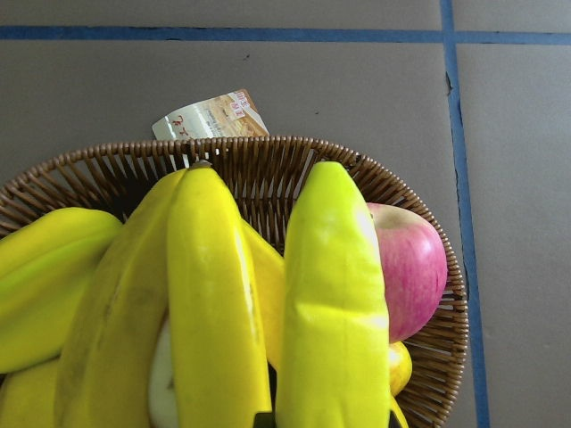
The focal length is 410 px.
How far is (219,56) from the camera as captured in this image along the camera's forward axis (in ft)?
0.978

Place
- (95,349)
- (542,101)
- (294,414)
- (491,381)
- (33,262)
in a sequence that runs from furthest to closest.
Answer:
1. (542,101)
2. (491,381)
3. (33,262)
4. (95,349)
5. (294,414)

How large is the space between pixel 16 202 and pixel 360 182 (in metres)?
0.206

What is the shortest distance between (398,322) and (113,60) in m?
0.253

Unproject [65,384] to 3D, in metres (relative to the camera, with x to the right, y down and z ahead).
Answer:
(-0.097, 0.076, 0.181)

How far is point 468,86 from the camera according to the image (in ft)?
1.056

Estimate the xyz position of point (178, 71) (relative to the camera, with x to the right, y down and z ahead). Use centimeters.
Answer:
(-7.6, -10.0, 29.3)

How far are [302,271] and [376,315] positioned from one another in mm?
22

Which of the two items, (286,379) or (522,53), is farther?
(522,53)

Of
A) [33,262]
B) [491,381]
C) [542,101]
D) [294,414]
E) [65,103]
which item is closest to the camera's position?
[294,414]

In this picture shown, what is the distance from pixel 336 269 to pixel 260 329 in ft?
0.286

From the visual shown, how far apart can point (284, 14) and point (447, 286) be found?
226 millimetres

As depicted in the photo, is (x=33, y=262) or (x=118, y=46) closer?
(x=33, y=262)

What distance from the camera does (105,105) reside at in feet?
0.932

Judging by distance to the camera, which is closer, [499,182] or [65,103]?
[65,103]

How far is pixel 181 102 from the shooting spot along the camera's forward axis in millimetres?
291

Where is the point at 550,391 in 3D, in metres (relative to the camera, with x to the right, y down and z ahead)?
(0.199, 0.135, 0.309)

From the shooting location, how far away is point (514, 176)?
0.320 m

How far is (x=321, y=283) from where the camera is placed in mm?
107

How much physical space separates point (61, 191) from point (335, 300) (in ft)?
0.676

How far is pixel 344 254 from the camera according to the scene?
0.354 feet

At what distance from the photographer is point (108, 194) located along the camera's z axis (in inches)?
10.16

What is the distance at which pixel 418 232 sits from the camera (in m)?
0.220
